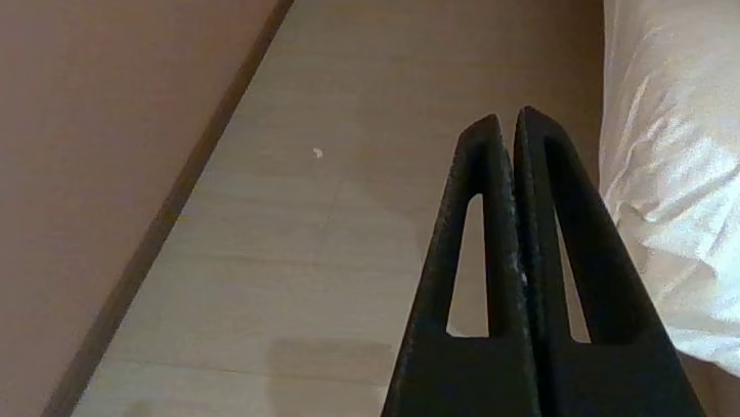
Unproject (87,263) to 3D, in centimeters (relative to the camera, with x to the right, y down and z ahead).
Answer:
(-38.5, 7.5, 97.8)

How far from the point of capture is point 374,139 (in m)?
1.258

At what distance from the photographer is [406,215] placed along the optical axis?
44.29 inches

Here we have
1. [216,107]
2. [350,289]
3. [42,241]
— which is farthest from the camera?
[216,107]

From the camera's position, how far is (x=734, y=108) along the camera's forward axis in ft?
1.435

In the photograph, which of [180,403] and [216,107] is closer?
[180,403]

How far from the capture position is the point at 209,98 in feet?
4.183

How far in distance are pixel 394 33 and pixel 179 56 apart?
518mm

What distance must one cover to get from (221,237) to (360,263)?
24.2 cm

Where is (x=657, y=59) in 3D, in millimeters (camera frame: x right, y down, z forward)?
(224, -115, 489)

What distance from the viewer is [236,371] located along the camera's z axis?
3.178 feet

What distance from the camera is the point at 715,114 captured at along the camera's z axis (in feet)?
1.453

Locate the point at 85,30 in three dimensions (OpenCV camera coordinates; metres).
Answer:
(-0.372, -0.236, 0.915)

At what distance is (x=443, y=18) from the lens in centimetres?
150.5

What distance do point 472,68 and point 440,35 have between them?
14.0 cm

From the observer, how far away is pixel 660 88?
477 millimetres

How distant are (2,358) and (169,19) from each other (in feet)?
1.841

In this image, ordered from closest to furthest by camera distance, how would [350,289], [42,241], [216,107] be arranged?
[42,241]
[350,289]
[216,107]

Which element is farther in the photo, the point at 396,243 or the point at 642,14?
the point at 396,243

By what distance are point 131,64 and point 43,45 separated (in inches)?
7.21

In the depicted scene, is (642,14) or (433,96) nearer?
(642,14)

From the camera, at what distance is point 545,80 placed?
132.8cm

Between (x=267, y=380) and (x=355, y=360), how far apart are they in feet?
0.400
